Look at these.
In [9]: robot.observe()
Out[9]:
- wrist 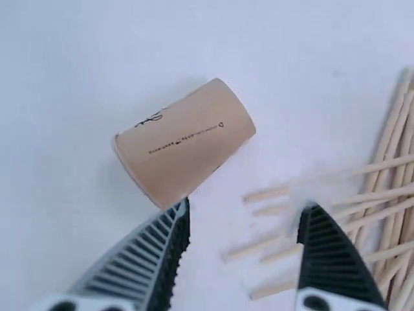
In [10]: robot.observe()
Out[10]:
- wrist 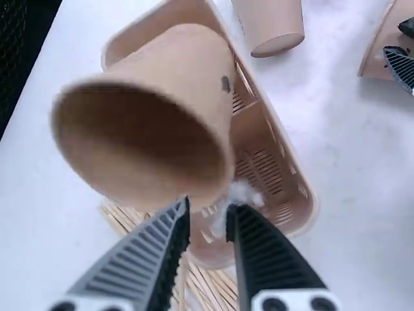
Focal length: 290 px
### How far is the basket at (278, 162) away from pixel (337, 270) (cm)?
about 11.6 cm

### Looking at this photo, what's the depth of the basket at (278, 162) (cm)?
about 29.5 cm

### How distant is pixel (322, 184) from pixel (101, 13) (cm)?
about 33.4 cm

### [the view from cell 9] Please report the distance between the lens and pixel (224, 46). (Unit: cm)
about 24.6 cm

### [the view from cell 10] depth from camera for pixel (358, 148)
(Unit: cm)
about 28.0 cm

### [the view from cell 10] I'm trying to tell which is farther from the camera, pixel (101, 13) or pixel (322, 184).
pixel (101, 13)

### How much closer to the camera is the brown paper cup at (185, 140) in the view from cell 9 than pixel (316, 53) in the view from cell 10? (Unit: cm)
10.8 cm

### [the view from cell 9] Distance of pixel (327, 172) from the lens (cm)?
about 22.6 cm

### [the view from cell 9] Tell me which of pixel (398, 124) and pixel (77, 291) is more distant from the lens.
pixel (398, 124)

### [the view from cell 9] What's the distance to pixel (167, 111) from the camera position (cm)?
about 19.8 cm

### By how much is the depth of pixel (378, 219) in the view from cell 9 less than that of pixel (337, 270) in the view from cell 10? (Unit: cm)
6.4 cm

